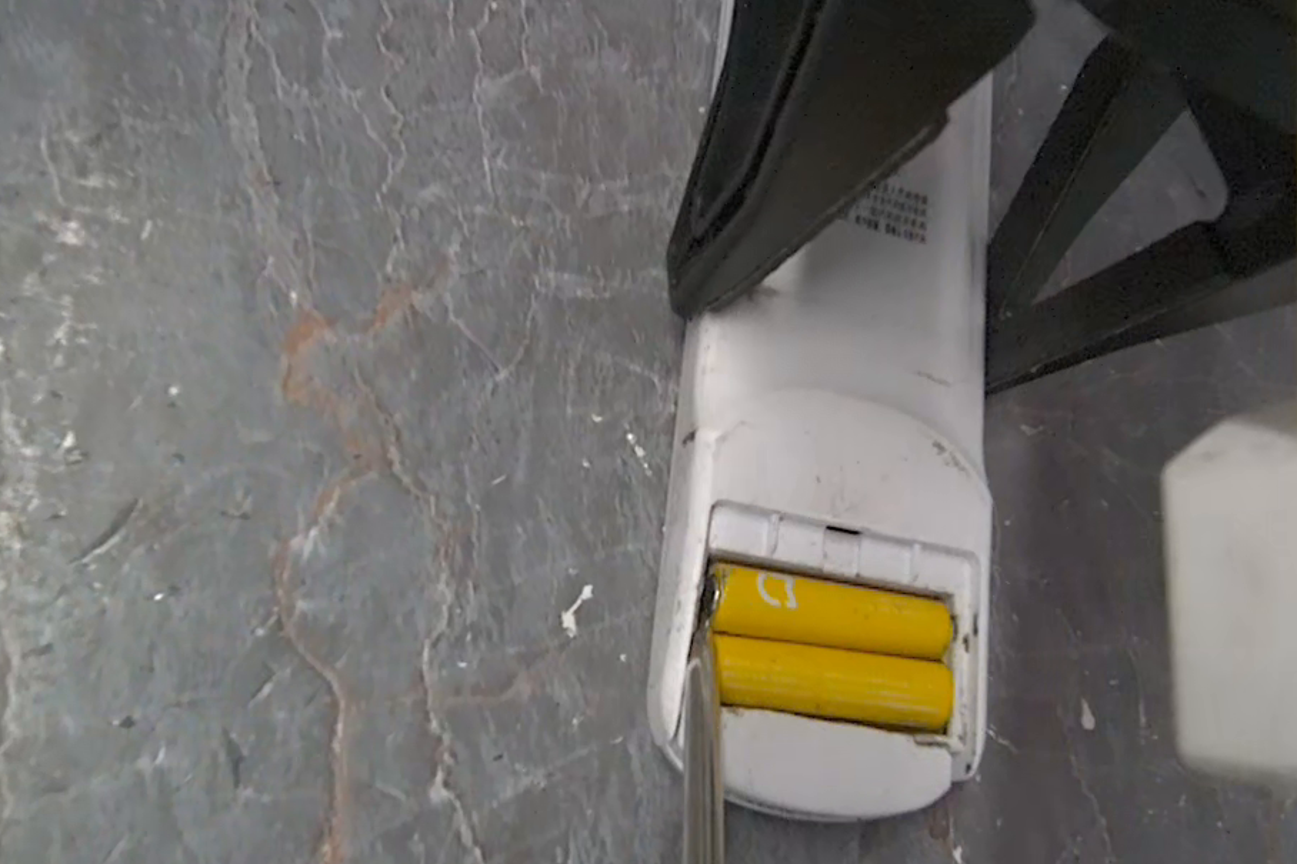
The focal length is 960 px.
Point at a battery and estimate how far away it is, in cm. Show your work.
Position in the image: (773, 607)
Edges: (716, 597), (953, 628)
Size in pixels = sqrt((953 - 716)^2 + (628 - 597)^2) = 239 px
Actual size ≈ 4.0 cm
Depth = focal length * actual size / size in pixels = 960 * 4.0 / 239 = 16.1 cm
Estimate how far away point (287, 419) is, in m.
0.15
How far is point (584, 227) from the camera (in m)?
0.17
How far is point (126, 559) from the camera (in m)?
0.14
